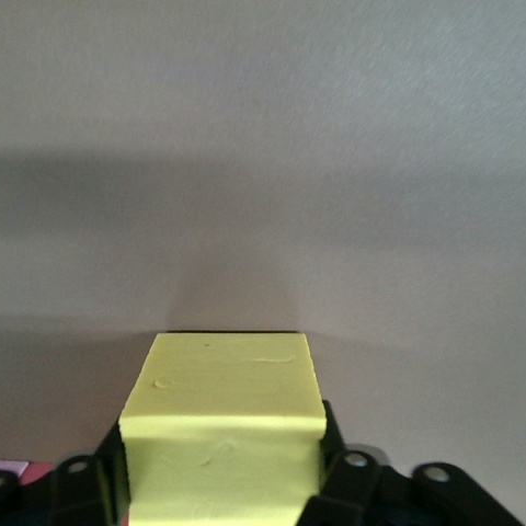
Fingertips: closer than 10 cm to the yellow block at (223, 421)? Return a boolean.
True
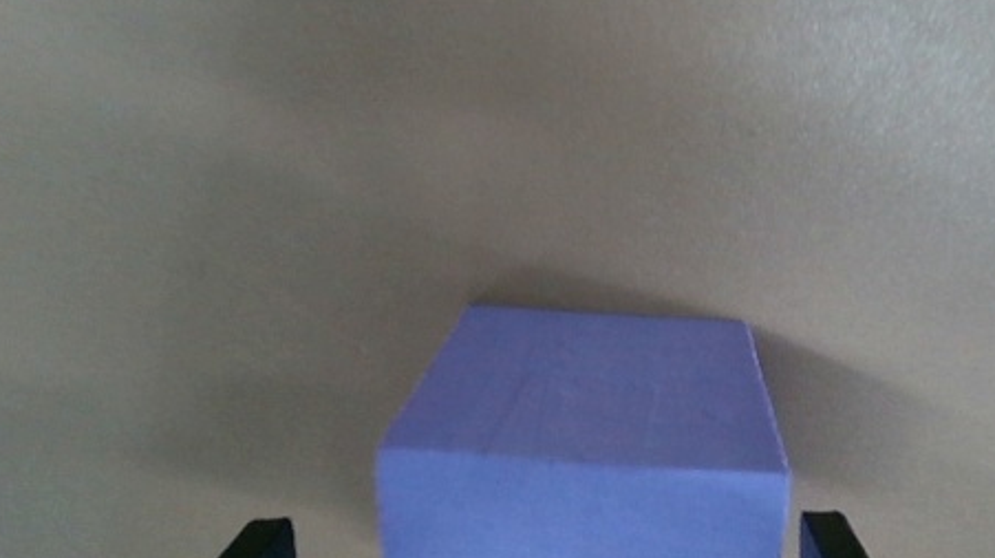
Fingertips: closer than 3.4 cm to the purple block at (583, 468)? Return a boolean.
False
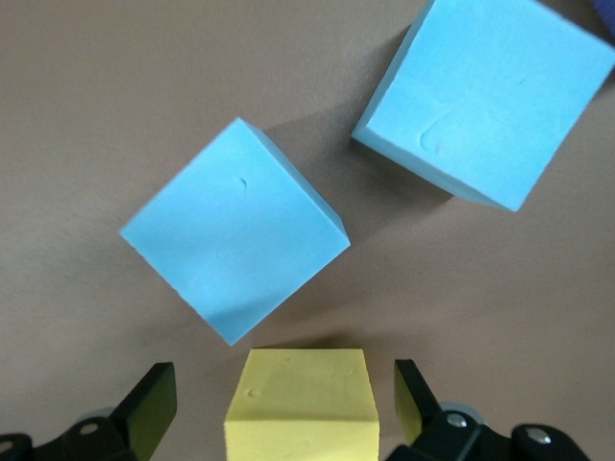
Fingertips: closer than 9 cm to the light blue block at (237, 230)? Return a boolean.
True
